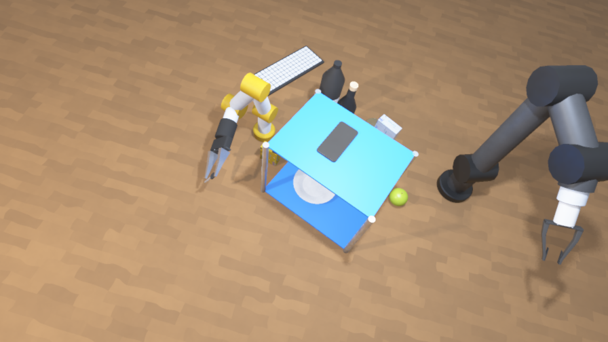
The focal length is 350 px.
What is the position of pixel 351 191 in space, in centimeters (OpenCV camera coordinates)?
(13.8, 6.0, 102.5)

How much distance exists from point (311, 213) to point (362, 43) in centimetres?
97.9

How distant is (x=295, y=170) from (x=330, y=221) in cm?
24.3

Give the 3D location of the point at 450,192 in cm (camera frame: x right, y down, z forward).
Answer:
(57.9, 8.5, 140.3)

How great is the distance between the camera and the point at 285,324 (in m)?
1.131

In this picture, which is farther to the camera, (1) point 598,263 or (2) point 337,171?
(1) point 598,263

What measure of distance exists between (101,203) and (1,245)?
12.04 inches

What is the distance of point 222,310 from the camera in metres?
1.127

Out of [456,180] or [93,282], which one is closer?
[93,282]

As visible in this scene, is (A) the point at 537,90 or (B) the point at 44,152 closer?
(A) the point at 537,90

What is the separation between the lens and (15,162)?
1.271 metres

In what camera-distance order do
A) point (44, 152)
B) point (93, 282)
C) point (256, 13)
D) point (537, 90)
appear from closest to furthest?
1. point (537, 90)
2. point (93, 282)
3. point (44, 152)
4. point (256, 13)

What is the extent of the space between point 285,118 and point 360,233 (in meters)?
0.653

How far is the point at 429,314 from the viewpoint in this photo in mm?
1203

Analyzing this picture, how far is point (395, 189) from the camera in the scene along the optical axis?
1354mm

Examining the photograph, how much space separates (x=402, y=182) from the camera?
1436mm

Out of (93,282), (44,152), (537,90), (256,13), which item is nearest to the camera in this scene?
(537,90)

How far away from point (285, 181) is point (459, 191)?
0.685m

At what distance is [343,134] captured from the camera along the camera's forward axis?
3.635 ft

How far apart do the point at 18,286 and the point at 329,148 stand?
104.2 cm

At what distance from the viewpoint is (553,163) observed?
0.956 meters

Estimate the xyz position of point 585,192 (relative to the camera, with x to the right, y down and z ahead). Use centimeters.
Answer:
(72.5, 5.5, 91.1)

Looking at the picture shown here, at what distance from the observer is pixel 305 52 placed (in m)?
1.692
